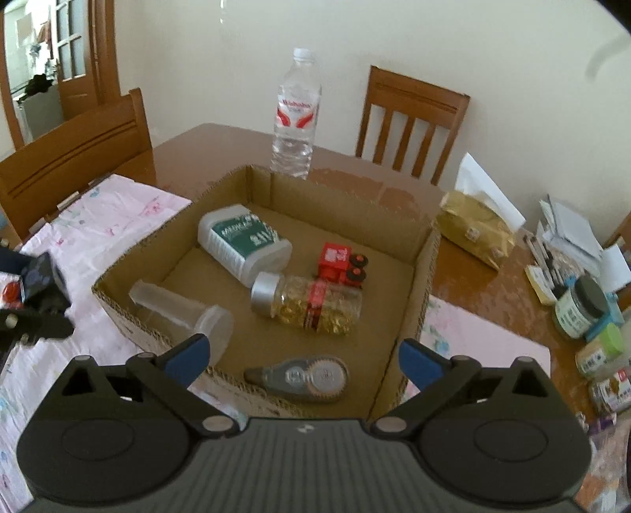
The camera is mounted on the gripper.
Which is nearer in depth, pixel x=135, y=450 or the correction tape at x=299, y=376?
Pixel x=135, y=450.

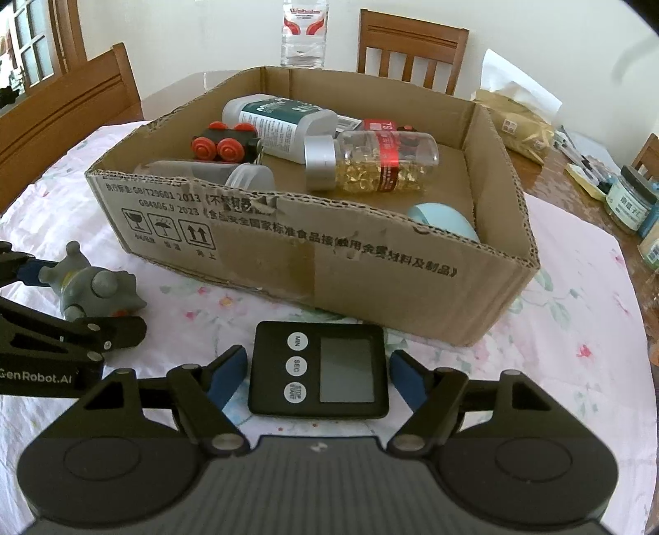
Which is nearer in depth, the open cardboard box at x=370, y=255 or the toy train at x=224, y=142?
The open cardboard box.

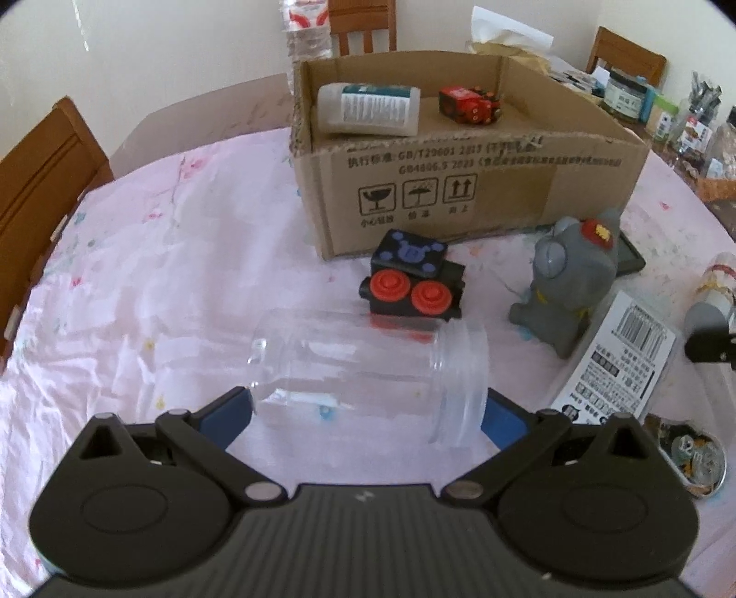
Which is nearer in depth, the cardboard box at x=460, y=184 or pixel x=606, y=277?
Pixel x=606, y=277.

